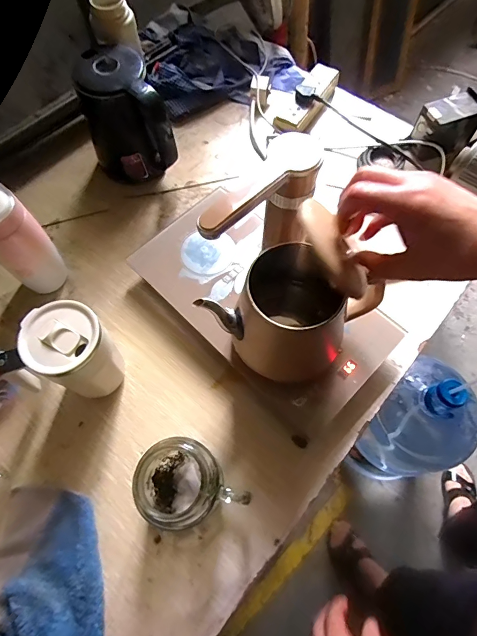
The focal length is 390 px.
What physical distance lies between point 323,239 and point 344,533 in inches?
39.70

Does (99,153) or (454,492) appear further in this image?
(454,492)

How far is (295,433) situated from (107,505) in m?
0.252

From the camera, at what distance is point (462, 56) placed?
1.874m

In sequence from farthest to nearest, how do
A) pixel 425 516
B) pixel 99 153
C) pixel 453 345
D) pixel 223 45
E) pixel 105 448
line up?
pixel 453 345 > pixel 425 516 > pixel 223 45 > pixel 99 153 > pixel 105 448

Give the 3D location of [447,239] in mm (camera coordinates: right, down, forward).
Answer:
(150, -56, 281)

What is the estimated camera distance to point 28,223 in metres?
0.507

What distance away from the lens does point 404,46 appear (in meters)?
1.833

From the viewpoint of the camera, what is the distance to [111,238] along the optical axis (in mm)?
646

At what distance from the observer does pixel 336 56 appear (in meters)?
1.711

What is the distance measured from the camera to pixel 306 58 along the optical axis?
106.8 cm

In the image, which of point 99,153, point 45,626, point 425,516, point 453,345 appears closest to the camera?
point 45,626

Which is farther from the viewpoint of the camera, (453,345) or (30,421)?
(453,345)

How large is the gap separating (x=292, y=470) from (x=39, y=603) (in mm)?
314

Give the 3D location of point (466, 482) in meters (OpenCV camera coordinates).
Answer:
(0.638, 0.459, 1.093)

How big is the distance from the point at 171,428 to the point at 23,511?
0.196 metres

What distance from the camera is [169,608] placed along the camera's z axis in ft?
1.424

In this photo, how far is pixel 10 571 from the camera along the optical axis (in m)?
0.438

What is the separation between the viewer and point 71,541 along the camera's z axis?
0.455 metres

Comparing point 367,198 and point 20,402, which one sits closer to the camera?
point 367,198

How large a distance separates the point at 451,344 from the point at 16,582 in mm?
1324

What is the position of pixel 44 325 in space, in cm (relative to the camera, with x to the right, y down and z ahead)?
(-21.4, 0.9, 43.1)

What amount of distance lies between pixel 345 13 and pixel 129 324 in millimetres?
1685
